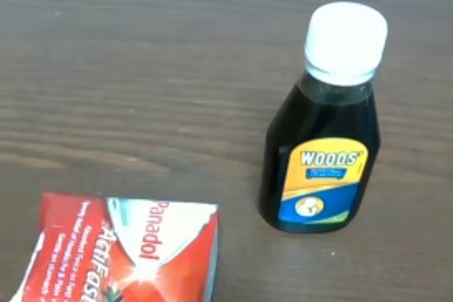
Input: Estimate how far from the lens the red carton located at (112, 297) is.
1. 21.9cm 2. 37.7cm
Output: 1. 21.9cm
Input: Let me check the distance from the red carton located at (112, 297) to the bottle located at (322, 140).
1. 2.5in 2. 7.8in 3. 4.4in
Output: 3. 4.4in
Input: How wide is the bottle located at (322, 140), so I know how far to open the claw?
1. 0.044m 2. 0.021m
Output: 1. 0.044m
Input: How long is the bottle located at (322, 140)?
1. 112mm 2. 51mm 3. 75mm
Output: 1. 112mm
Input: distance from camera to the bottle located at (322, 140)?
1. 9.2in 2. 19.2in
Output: 1. 9.2in
